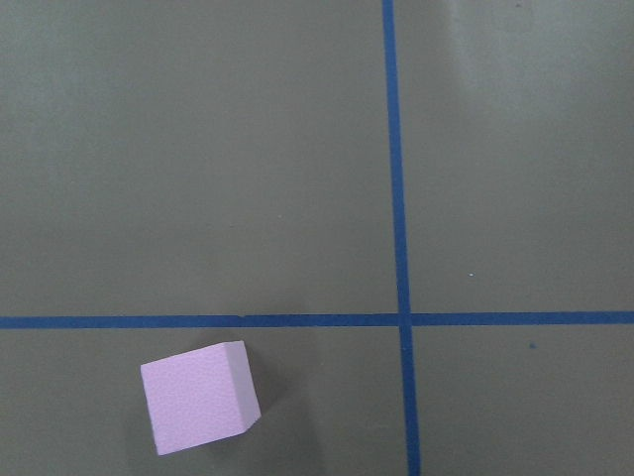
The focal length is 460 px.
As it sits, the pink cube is 6.5 centimeters tall.
